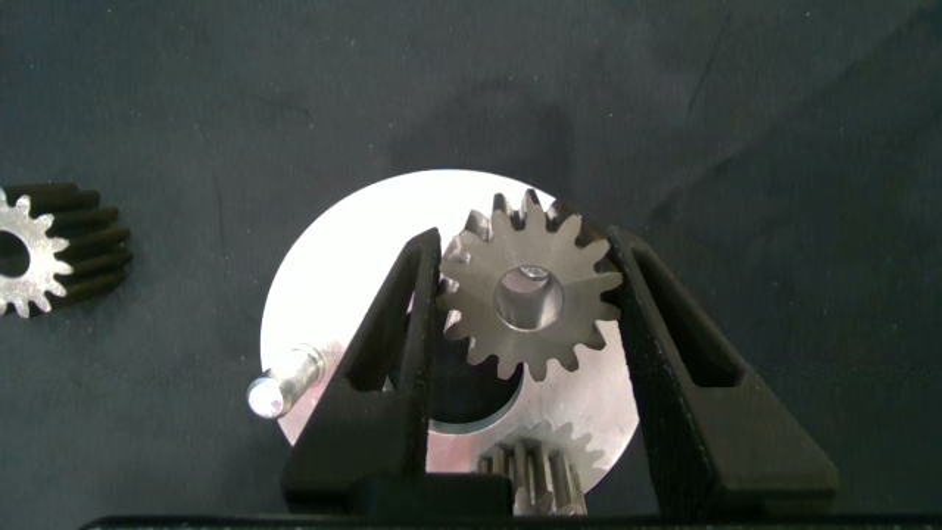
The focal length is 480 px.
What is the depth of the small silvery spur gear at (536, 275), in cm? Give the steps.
Physical size: about 3.7 cm
Edge pixels: (495, 354), (571, 209)
Size in pixels = sqrt((571 - 495)^2 + (354 - 209)^2) = 164 px
Depth = focal length * physical size / size in pixels = 480 * 3.7 / 164 = 10.8 cm
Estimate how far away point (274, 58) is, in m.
0.154
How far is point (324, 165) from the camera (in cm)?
16.1
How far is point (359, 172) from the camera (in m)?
0.161
